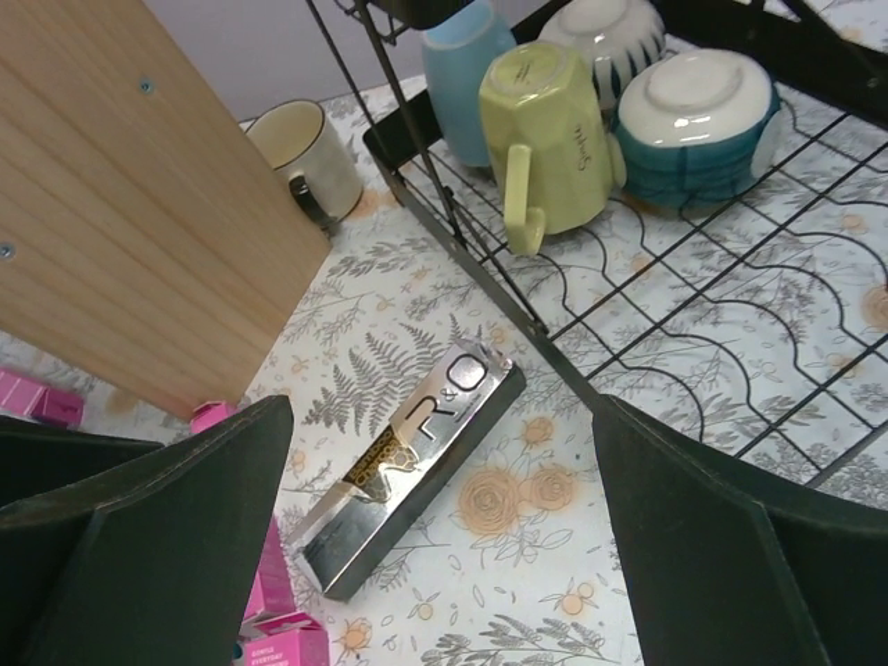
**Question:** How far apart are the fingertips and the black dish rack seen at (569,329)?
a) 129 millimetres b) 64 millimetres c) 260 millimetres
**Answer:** c

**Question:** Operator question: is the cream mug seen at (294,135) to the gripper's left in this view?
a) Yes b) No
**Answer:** a

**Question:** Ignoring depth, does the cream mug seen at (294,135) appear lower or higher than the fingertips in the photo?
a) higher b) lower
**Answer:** a

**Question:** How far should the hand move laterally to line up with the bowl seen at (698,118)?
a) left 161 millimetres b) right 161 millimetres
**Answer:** b

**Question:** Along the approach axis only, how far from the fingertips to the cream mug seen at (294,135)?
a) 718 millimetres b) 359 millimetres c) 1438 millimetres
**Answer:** b

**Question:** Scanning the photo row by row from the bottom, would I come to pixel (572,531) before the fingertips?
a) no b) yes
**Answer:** b

